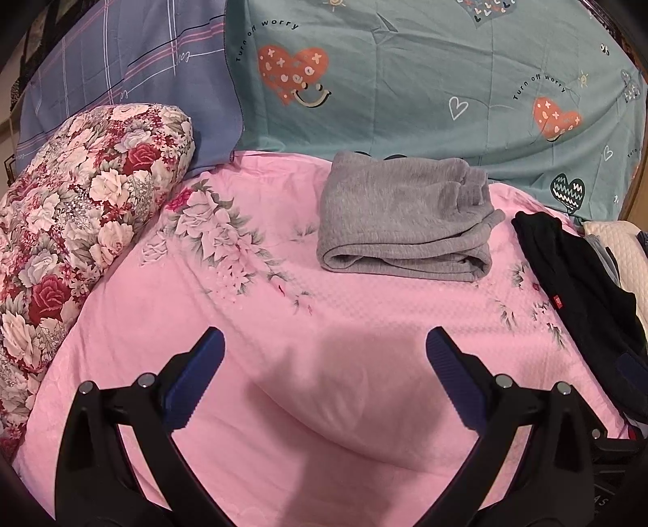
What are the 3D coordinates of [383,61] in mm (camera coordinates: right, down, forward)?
(107, -352, 334)

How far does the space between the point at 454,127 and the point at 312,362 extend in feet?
1.542

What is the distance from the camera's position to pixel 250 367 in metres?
0.208

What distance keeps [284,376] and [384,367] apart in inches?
3.66

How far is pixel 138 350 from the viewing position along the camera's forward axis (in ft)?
0.667

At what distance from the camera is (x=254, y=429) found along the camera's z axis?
162mm

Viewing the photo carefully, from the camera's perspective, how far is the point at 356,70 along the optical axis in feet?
1.167

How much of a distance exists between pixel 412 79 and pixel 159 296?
20.82 inches

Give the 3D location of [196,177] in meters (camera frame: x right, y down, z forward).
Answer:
(-0.258, -0.163, 0.438)

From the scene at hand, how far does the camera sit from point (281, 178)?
0.417 m

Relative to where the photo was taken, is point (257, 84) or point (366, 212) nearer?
point (366, 212)

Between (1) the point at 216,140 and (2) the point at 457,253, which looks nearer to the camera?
(2) the point at 457,253

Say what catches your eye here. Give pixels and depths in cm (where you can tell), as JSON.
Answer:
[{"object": "pink floral sheet", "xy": [283, 345], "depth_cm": 22.9}, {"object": "red floral bolster", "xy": [81, 226]}, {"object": "teal heart-print sheet", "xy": [425, 81], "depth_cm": 34.4}]

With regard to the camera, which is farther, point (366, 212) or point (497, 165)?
point (497, 165)

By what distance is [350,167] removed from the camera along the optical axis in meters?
0.324

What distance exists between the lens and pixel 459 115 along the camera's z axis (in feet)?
1.212

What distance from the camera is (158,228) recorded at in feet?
1.122

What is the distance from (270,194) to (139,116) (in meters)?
0.313
